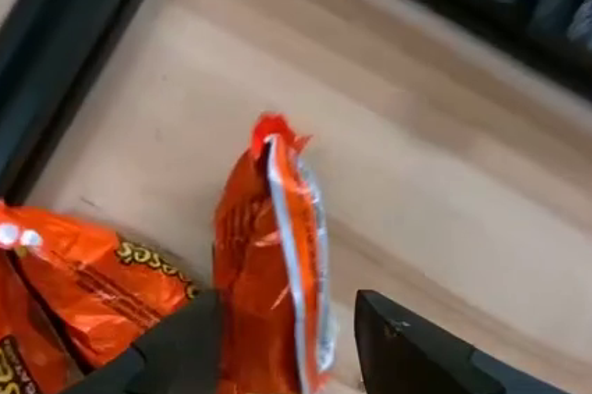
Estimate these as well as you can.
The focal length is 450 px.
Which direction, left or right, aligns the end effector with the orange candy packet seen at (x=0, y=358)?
left
